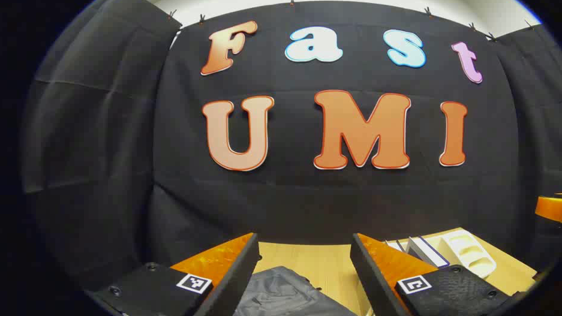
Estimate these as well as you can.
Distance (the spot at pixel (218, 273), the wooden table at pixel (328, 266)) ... 684 mm
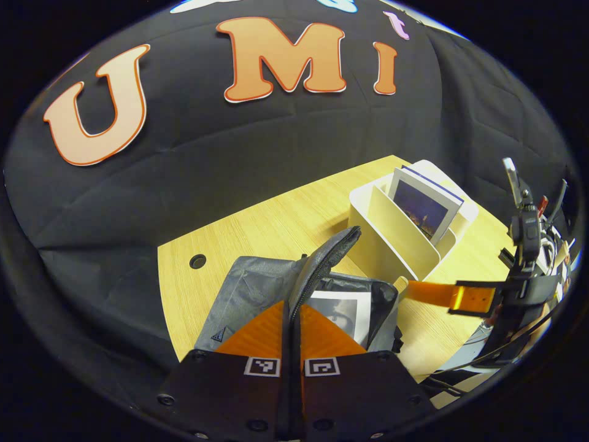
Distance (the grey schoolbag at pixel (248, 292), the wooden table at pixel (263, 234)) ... 226 mm
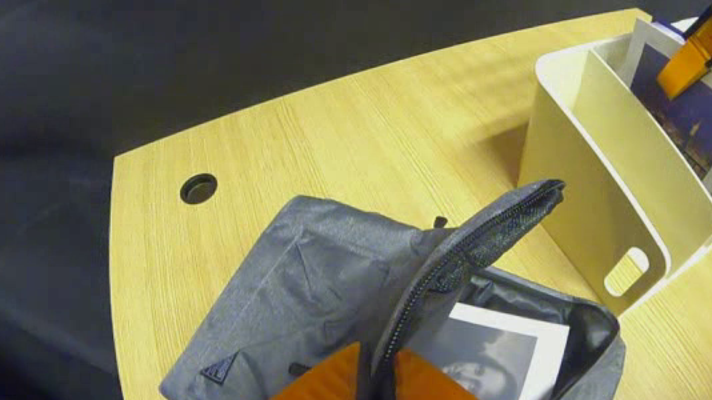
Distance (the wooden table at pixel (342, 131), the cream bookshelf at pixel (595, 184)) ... 376 mm
